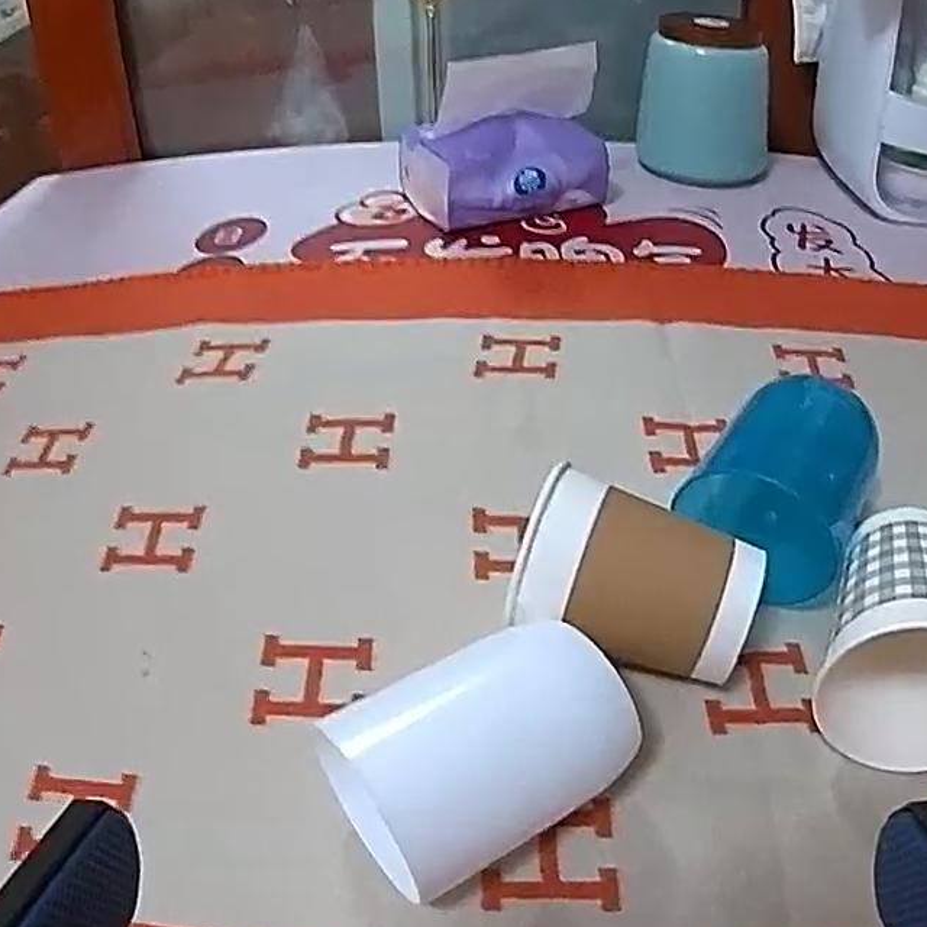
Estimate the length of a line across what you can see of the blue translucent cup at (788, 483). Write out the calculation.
True size ~ 6.6 cm
Edge pixels: (723, 433), (853, 533)
Size in the image = sqrt((853 - 723)**2 + (533 - 433)**2) = 164 px
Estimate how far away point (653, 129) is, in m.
0.665
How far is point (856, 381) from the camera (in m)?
0.475
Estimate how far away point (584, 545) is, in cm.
29.8
